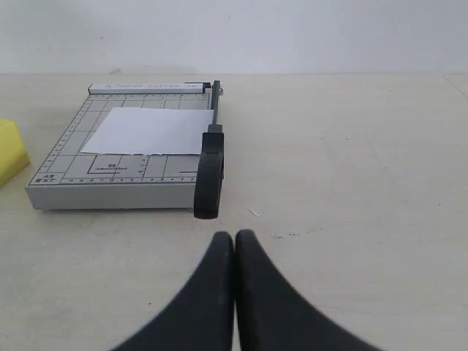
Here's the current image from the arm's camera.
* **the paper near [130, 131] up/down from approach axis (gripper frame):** Down 49mm.
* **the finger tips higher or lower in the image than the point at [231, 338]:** Higher.
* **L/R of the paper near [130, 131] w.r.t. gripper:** Left.
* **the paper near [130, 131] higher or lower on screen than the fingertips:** Higher.
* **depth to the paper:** 438mm.
